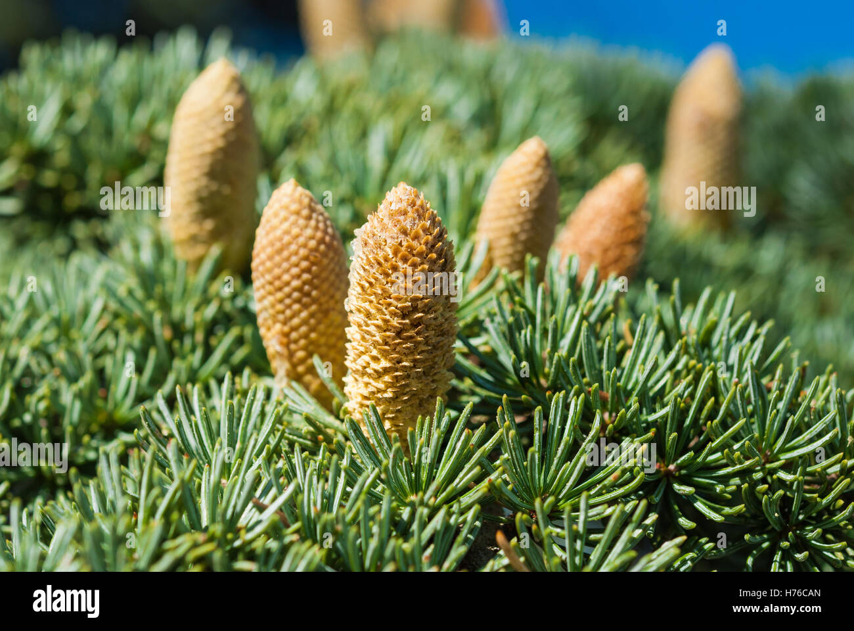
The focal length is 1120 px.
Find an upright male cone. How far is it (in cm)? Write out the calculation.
Position in the image: (401, 313)
Edge pixels: (403, 446), (406, 185)
Apparent size = sqrt((406 - 403)^2 + (446 - 185)^2) = 261 px
Real size: about 4.3 cm
Distance = focal length * real size / apparent size = 1120 * 4.3 / 261 = 18.5 cm
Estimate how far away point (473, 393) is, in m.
0.211
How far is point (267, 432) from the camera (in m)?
0.187
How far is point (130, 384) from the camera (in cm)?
22.4
